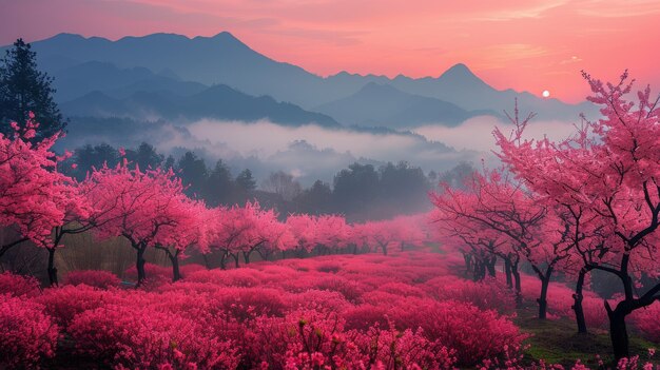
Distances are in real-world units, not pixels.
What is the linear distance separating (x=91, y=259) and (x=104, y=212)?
911cm

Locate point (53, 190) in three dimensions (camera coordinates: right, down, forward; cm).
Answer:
(-948, 18, 1495)

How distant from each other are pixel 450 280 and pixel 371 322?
18.7 m

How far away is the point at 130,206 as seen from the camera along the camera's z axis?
70.4ft

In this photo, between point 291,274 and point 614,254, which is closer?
point 614,254

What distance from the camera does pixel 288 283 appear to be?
2291 centimetres

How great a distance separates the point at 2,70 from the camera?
5516 cm

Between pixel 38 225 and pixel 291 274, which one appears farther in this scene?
pixel 291 274

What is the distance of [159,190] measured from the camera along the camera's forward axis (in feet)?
75.3

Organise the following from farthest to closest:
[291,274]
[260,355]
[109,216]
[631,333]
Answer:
[291,274], [109,216], [631,333], [260,355]

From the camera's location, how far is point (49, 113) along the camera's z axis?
5559 centimetres

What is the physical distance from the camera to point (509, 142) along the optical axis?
13.2 metres

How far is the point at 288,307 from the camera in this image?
14133mm

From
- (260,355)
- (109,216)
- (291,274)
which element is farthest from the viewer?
(291,274)

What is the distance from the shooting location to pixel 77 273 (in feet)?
72.4

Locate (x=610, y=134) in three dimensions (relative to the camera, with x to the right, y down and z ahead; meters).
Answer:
(5.87, -1.06, 9.12)

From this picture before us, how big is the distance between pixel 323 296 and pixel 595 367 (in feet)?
28.7

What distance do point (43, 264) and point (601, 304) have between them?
100ft

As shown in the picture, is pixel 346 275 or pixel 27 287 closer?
pixel 27 287

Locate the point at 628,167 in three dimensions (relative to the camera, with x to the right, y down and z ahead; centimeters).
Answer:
(612, -37, 895)

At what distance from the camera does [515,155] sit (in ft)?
39.5

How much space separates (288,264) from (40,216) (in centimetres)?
2486

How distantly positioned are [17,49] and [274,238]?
132 ft
